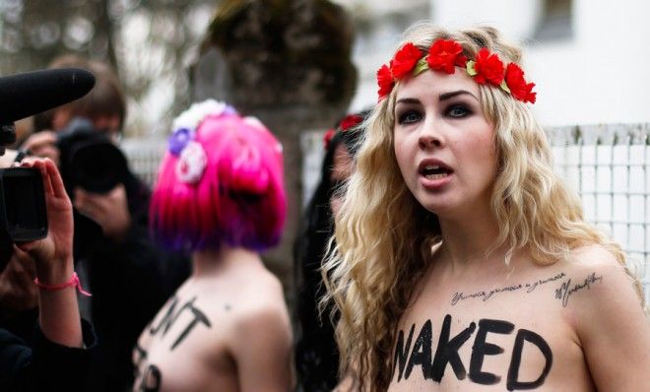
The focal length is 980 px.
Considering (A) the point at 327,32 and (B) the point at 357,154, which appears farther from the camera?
(A) the point at 327,32

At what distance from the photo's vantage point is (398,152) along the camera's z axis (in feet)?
8.53

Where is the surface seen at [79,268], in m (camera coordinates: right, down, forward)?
(-0.90, 0.27, 3.59)

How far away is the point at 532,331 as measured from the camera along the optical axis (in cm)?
232

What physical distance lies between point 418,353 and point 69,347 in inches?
36.5

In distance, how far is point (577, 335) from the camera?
2285 millimetres

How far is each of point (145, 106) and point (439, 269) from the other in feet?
40.6

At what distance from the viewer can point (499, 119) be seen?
2490 mm

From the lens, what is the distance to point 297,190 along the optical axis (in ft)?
16.8

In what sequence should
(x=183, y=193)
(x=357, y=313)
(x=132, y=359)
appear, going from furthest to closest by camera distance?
(x=132, y=359) > (x=183, y=193) > (x=357, y=313)

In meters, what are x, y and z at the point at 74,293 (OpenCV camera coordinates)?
(-0.67, 0.26, 2.63)

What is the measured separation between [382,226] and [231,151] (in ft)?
3.28

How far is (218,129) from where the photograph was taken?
377 centimetres

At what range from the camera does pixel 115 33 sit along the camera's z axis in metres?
14.2

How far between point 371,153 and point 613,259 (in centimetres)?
76

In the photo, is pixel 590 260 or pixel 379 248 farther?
pixel 379 248

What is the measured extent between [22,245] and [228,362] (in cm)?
115

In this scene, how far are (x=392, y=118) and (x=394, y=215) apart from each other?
317 millimetres

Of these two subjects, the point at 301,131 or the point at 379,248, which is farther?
the point at 301,131

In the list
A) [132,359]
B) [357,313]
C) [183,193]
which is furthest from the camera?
[132,359]

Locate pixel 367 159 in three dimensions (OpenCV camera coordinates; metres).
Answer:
(0.12, -0.11, 2.79)

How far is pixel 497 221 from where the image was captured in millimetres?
2531

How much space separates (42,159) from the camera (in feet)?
8.25
